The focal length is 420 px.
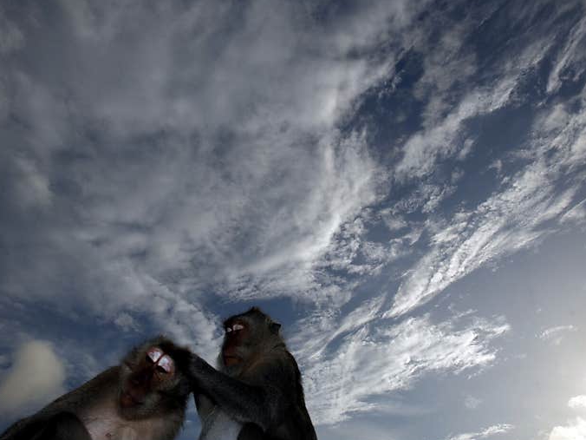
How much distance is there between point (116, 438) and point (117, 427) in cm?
10

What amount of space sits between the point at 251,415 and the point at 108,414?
156 centimetres

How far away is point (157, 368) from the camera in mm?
4242

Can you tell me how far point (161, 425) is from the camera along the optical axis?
4360mm

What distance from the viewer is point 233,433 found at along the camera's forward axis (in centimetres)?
491

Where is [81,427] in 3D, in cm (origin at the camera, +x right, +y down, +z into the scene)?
(-195, 194, 370)

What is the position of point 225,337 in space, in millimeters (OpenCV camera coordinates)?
(-1120, 2001, 6792)

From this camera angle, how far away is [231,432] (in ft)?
16.1

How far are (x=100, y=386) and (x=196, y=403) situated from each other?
1.62 meters

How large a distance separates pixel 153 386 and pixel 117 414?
0.44 metres

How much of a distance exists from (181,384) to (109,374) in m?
0.81

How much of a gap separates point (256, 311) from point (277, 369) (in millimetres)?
1803

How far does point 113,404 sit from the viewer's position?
4202mm

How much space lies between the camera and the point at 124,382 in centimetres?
431

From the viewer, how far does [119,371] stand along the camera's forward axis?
451cm

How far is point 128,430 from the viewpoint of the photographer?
418 centimetres

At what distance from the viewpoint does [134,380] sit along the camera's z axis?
4.28 metres

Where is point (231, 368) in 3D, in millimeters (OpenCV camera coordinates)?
(-967, 2351, 6338)
